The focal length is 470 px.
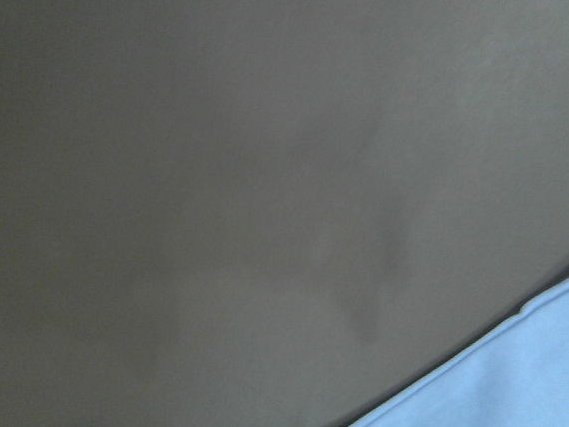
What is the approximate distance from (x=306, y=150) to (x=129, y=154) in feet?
0.23

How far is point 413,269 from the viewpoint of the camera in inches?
7.72

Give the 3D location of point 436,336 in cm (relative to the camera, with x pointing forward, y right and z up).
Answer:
(19.9, 6.5, -5.3)

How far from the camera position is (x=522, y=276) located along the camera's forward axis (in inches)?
8.00

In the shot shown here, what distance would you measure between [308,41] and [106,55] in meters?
0.08

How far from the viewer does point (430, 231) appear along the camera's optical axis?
0.644ft

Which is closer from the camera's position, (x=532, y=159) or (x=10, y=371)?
(x=10, y=371)

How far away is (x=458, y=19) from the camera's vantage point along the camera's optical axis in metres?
0.19

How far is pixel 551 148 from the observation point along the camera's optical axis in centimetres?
20.2

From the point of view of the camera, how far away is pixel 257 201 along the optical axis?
0.18m

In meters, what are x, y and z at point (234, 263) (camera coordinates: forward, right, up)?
(0.185, -0.020, -0.020)

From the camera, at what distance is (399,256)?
0.640ft

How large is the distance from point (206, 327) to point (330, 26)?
0.13 m

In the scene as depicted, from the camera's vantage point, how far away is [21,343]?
17.4cm

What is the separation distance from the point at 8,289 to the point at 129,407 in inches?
2.51

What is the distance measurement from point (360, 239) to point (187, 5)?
114mm

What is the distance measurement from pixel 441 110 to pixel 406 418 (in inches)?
5.16

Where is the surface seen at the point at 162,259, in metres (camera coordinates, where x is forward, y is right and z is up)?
(0.181, -0.047, -0.018)

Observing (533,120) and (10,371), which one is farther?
(533,120)

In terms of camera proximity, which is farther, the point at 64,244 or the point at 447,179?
the point at 447,179

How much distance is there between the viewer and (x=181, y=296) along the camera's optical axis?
0.598 ft
